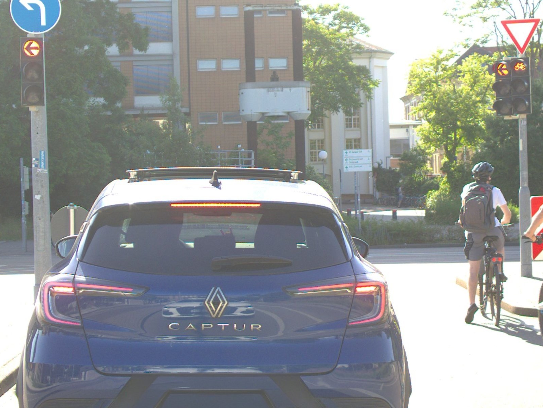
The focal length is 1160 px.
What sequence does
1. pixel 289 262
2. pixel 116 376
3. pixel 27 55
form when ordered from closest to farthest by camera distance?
1. pixel 116 376
2. pixel 289 262
3. pixel 27 55

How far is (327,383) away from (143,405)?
775mm

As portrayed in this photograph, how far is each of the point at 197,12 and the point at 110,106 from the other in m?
17.7

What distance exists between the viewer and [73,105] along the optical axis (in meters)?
52.6

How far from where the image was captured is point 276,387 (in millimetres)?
4879

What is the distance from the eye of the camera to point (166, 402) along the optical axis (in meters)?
5.00

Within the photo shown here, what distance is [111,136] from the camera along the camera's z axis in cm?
6119

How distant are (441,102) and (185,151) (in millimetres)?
39211

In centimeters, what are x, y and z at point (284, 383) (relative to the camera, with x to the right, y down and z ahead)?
(5, 74, 485)

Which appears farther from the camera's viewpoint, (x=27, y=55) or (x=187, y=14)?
(x=187, y=14)

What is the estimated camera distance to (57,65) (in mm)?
61888

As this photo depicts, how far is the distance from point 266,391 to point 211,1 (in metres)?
75.9

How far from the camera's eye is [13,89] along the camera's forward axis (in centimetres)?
5277

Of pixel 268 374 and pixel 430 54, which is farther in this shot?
pixel 430 54

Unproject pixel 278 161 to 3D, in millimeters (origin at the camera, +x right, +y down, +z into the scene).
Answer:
(375, -2328, 63790)

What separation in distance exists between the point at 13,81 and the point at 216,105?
27690mm

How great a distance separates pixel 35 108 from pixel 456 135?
110 feet

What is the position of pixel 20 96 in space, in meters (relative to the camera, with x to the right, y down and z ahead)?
(-11.39, -4.82, 52.64)

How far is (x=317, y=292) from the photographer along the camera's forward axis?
16.2 feet

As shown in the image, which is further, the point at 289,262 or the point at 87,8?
the point at 87,8

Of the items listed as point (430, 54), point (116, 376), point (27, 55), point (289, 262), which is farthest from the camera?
point (430, 54)

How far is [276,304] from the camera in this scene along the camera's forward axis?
4.83 metres

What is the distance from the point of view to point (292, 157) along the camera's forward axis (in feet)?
210
